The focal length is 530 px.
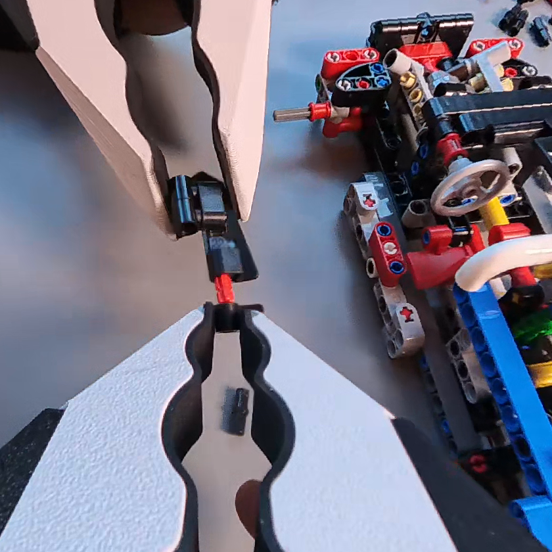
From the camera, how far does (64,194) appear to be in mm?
218

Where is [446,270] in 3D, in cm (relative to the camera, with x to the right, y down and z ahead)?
(5.8, 0.0, 19.3)

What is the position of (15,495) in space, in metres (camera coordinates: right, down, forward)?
(-0.039, 0.033, 0.071)

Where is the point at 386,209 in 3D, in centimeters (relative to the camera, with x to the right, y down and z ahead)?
(4.2, -2.3, 21.8)

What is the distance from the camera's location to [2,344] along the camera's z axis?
0.588 feet

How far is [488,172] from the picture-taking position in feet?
0.592

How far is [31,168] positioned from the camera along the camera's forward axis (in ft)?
0.729

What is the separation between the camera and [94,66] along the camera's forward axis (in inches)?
6.19

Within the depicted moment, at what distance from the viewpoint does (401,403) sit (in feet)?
0.617

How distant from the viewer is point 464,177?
0.170 metres

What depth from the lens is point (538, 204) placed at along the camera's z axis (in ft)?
0.751

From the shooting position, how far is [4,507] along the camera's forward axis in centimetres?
6.9
